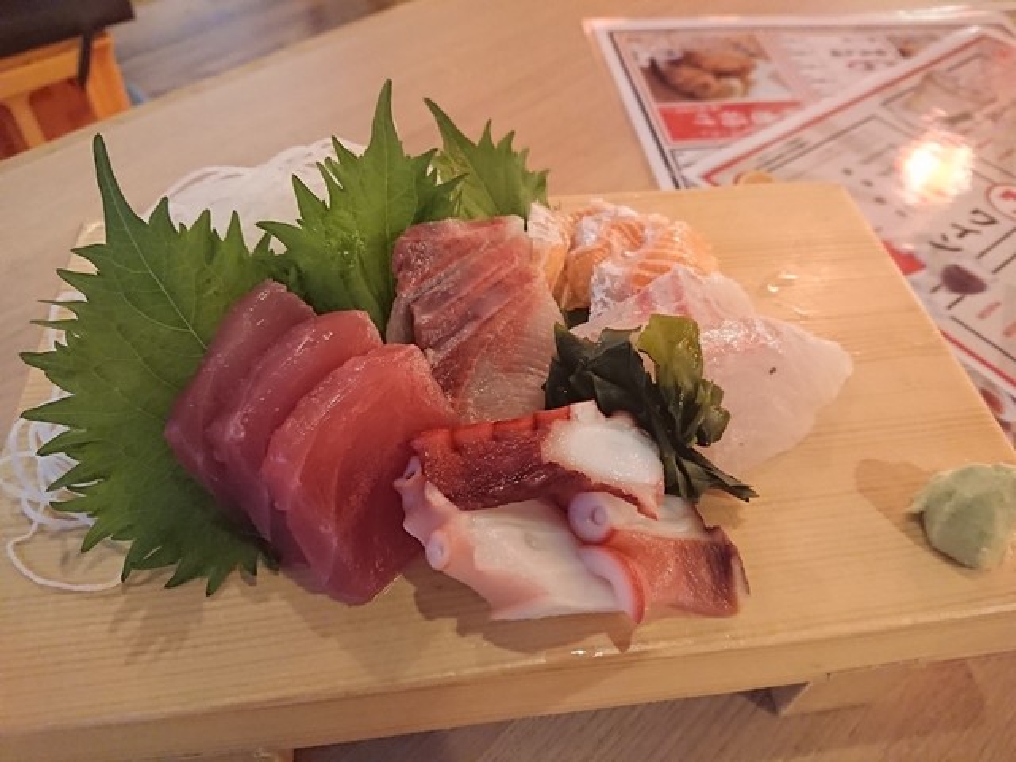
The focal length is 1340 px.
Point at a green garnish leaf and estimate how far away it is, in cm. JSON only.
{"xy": [143, 384], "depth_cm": 27.6}
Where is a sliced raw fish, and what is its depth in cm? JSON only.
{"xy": [743, 364], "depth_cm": 29.3}
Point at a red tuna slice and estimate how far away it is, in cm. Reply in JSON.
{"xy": [353, 469], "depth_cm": 26.8}
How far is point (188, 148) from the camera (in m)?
0.420
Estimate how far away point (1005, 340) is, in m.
0.384
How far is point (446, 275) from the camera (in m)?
0.291
